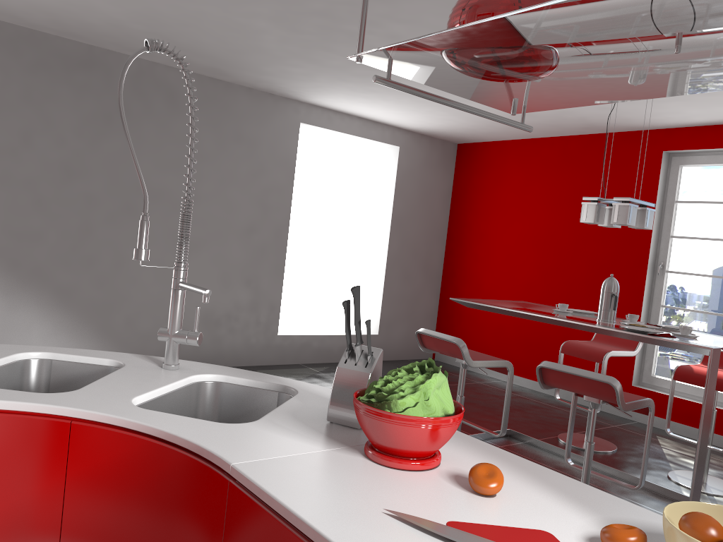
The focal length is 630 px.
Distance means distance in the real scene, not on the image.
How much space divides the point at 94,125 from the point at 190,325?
1.87 m

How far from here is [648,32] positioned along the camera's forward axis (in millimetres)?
822

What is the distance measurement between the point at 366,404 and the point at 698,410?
4.86 m

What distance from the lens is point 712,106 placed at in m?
4.67

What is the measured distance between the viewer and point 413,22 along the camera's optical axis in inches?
142

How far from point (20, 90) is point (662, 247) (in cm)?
541

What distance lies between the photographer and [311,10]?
3.61m

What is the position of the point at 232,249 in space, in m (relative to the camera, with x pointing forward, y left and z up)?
(5.80, 1.19, 0.20)

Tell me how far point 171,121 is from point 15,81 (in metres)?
1.19

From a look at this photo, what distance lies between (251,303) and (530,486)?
498 centimetres

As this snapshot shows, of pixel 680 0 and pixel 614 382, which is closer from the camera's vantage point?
pixel 680 0

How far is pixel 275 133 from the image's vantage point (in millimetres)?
5947

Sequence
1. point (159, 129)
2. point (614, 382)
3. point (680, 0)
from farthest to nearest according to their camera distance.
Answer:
point (159, 129), point (614, 382), point (680, 0)

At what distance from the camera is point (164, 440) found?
4.29ft

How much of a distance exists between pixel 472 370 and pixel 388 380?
5.94 meters

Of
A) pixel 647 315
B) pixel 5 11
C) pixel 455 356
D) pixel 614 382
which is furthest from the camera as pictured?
pixel 647 315

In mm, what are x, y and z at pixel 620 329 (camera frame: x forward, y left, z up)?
(3355, -1390, -312)

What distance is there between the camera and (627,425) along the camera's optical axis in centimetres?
538

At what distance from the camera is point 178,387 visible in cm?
170

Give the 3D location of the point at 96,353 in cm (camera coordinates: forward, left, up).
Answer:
(192, 81, -25)

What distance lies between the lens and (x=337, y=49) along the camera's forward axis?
4.30 meters

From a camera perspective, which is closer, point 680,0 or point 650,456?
point 680,0

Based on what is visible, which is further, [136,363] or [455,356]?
[455,356]
